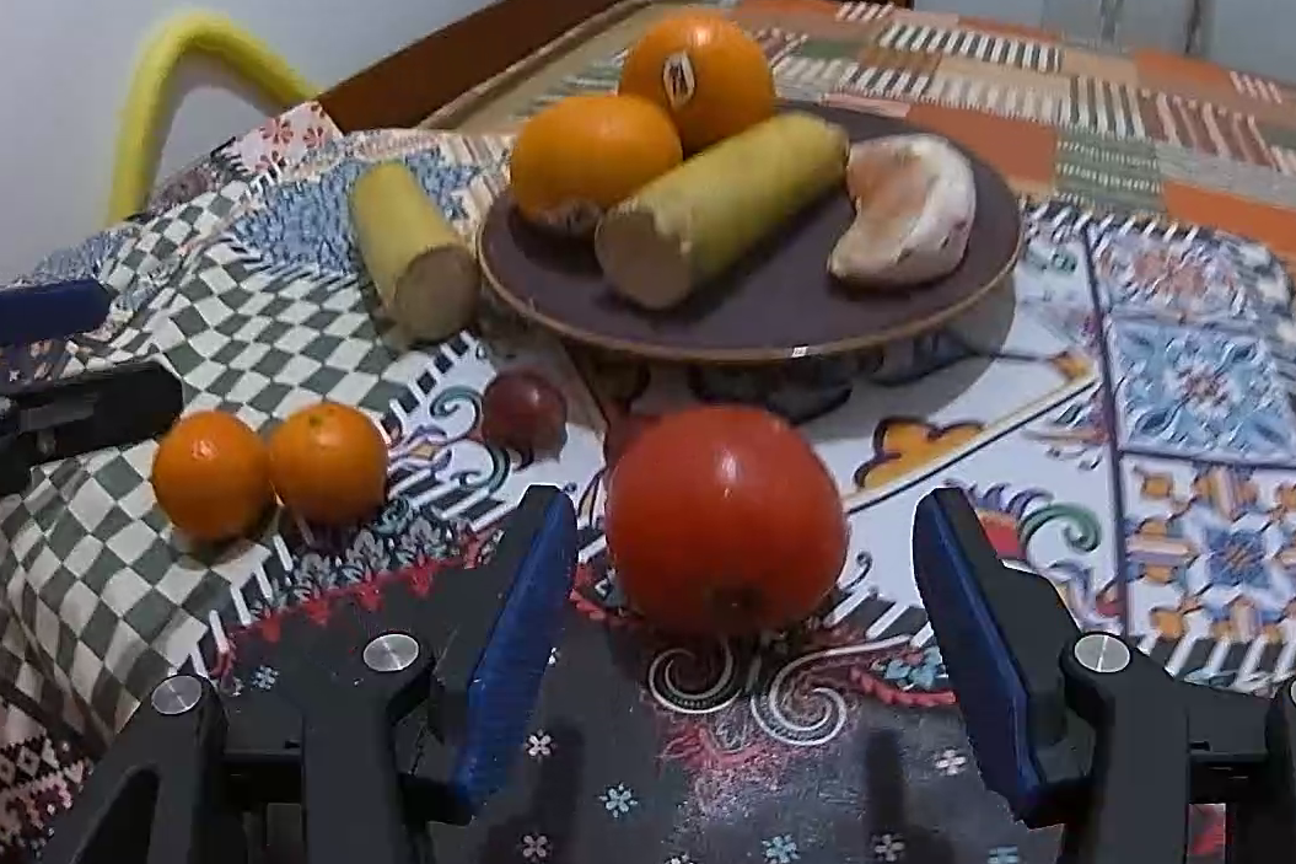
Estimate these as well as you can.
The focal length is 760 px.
Does the width of the red fruit at (724, 514) exceed 0.03m? (Y/N)
Y
What is the true 3D distance from the red fruit at (724, 514) to the pale peeled pomelo segment at (915, 197)? Report lengths in meters. Reply in plain English.
Straight line: 0.153m.
What's the range from the camera to the dark oval plate? Report lengths in meters. Reply in plain English.
Somewhere near 0.242m.
